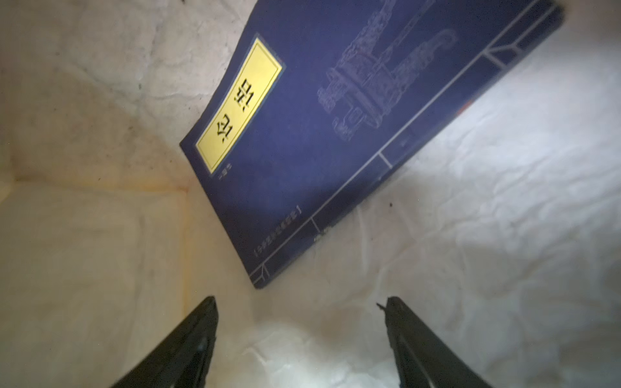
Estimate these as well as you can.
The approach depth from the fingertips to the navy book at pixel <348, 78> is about 59 millimeters.
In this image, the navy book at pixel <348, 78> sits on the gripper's right.
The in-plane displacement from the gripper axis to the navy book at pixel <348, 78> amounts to 21 millimeters to the right and 86 millimeters up.
